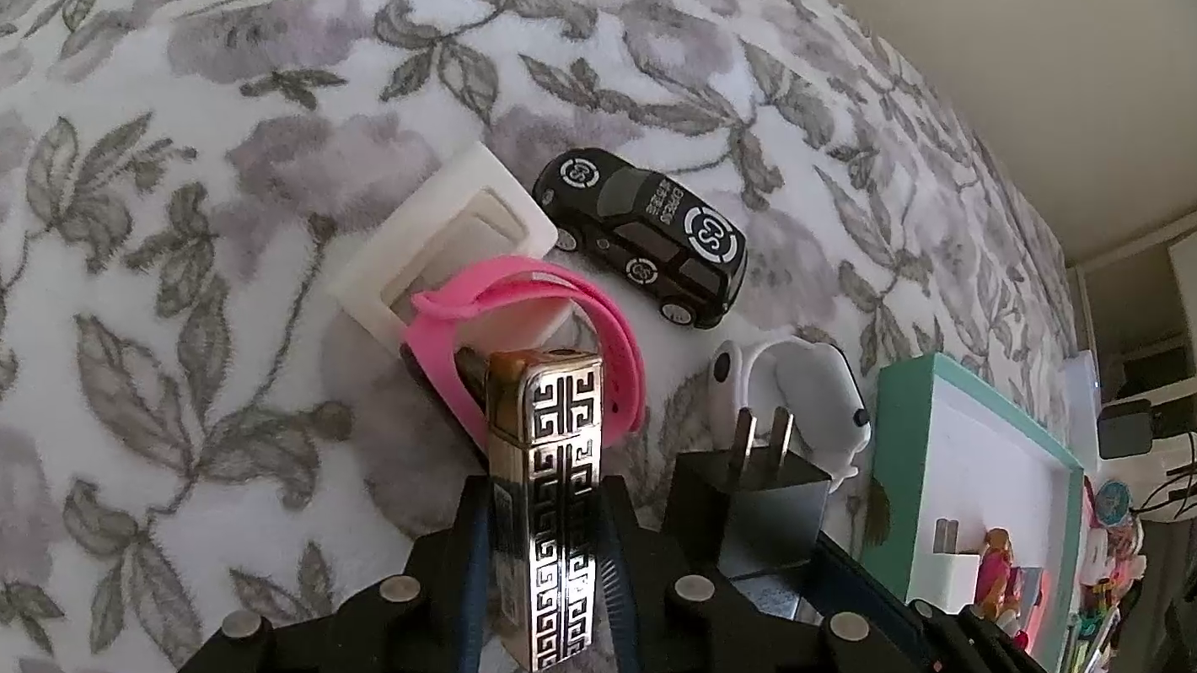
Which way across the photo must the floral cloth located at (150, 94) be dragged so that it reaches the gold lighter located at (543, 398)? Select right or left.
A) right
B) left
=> A
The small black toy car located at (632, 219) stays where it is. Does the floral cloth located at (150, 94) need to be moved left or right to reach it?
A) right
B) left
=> A
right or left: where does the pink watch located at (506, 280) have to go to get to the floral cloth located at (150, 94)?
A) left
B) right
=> A
